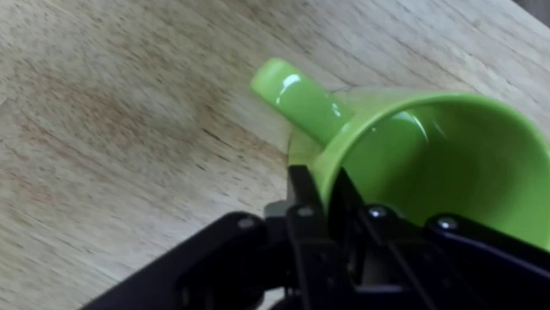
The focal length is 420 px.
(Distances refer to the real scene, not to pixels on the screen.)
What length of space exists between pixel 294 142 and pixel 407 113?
6.5 centimetres

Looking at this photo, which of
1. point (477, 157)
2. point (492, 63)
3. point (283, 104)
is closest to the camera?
point (283, 104)

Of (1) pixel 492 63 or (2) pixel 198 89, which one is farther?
(1) pixel 492 63

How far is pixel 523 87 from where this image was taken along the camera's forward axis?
0.253 m

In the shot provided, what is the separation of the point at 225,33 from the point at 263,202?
96 mm

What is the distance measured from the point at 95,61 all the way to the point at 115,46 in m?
0.013

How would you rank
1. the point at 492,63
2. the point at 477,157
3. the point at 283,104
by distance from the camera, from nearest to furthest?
the point at 283,104 → the point at 477,157 → the point at 492,63

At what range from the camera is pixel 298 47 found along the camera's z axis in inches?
9.03

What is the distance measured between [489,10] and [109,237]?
9.66 inches

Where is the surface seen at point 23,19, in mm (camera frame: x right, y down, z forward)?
(-128, -69, 205)

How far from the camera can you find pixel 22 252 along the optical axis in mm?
225

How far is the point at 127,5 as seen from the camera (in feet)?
0.695

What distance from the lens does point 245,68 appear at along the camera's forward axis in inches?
8.93

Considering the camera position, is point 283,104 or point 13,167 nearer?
point 283,104

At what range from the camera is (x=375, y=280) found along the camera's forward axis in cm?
11.5

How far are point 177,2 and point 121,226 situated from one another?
0.411ft

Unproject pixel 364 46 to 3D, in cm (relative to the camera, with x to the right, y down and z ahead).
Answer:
(4.8, -6.0, 23.5)

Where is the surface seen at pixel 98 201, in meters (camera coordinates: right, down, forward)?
(-0.097, 0.026, 0.226)

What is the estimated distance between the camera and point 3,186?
217 mm

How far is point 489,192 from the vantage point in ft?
0.637

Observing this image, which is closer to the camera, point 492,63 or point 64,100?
point 64,100

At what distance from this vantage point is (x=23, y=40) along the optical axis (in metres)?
0.207

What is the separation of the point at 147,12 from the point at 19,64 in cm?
7.1
